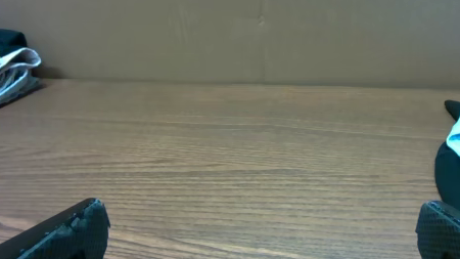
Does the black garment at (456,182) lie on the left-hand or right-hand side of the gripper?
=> The black garment at (456,182)? right.
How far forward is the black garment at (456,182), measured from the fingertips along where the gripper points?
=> Looks like 21.6 cm.
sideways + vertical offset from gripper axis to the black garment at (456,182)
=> It's 21.0 cm right and 16.3 cm down in the gripper's frame.
